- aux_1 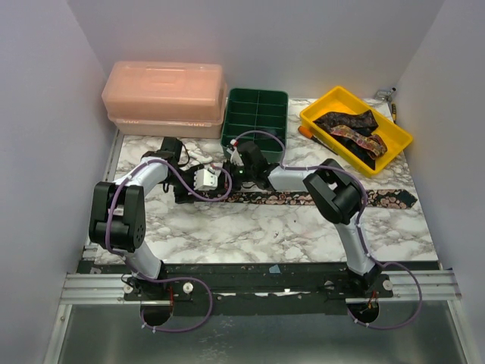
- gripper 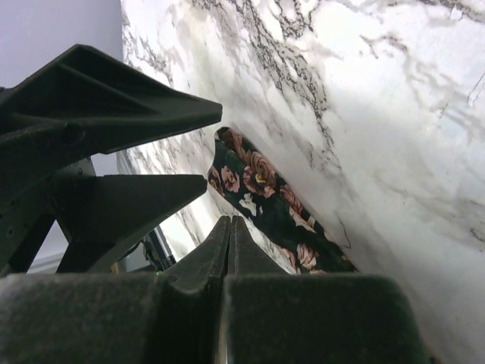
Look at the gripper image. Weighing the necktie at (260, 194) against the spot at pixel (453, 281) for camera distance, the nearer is the spot at pixel (453, 281).
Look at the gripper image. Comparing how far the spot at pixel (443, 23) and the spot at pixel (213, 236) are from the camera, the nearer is the spot at pixel (443, 23).
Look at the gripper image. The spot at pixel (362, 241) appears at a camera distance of 5.1 inches.
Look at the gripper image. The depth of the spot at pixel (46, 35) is 15.9 inches.
